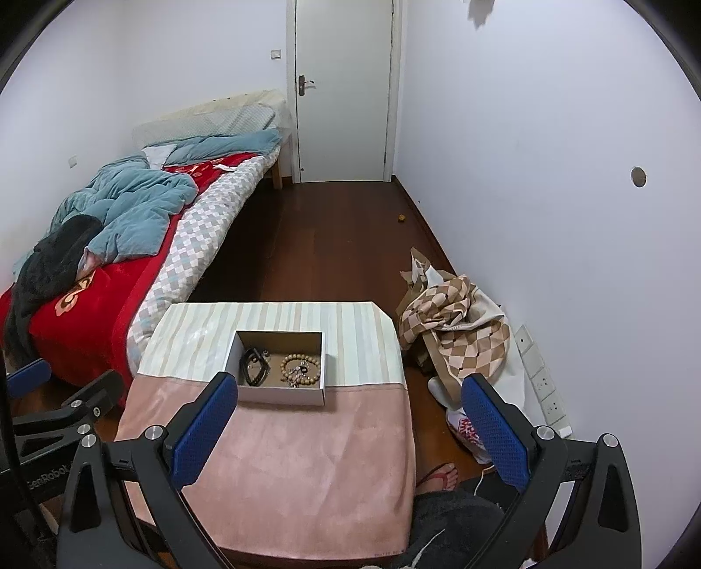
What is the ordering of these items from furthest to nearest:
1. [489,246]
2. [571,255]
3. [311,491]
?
1. [489,246]
2. [571,255]
3. [311,491]

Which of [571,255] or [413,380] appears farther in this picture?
[413,380]

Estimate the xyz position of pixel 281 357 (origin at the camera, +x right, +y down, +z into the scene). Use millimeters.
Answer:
(-136, 122, 530)

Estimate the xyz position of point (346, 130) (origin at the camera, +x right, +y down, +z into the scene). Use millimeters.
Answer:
(-16, -1463, 2036)

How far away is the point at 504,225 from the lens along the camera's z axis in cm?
85.3

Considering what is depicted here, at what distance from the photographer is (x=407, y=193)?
203.7 cm

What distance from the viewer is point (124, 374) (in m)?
0.494

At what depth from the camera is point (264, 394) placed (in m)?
0.428

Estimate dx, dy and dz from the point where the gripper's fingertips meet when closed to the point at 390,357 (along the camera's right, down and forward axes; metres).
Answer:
(0.083, 0.086, 0.408)

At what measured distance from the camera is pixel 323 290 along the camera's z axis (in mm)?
1335

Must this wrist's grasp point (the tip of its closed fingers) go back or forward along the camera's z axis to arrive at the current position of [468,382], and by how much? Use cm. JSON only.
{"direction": "back", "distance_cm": 2.6}

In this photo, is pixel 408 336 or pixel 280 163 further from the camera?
pixel 280 163

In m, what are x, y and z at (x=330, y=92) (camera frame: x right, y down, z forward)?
(-0.153, -1.710, 1.766)

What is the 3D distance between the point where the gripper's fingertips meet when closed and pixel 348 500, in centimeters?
35.2

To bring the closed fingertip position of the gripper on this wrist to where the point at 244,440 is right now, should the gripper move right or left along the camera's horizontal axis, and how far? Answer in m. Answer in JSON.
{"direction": "left", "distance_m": 0.184}

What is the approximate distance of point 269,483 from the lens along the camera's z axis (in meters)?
0.351

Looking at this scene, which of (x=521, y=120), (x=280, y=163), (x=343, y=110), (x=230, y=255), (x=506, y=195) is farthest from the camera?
(x=280, y=163)

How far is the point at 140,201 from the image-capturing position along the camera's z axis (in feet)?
2.755

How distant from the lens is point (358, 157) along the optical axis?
87.92 inches

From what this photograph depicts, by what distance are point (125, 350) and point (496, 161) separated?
1.338 meters

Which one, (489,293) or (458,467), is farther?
(489,293)

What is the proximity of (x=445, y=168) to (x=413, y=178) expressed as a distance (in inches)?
23.79

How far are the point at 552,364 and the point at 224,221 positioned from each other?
126.8cm

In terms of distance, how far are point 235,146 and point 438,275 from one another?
1.591 metres

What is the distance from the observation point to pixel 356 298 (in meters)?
1.302

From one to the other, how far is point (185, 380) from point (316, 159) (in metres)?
2.255

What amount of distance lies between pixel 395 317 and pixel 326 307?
650mm
